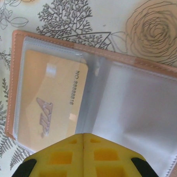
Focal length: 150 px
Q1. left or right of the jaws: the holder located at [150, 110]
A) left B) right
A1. B

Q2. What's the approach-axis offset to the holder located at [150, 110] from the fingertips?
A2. 12 millimeters

